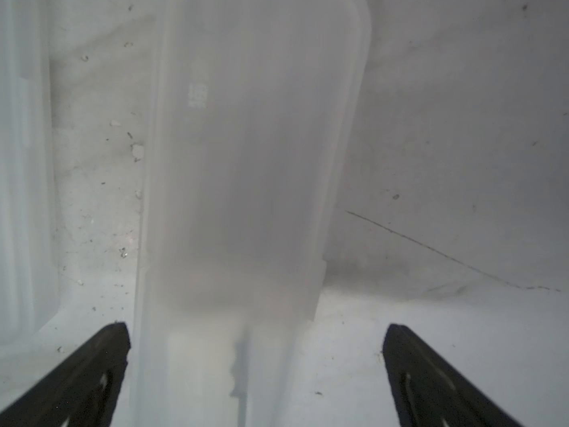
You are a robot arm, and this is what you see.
whats the distance to the frosted case at pixel column 265, row 25 from the gripper fingers 10.9 centimeters
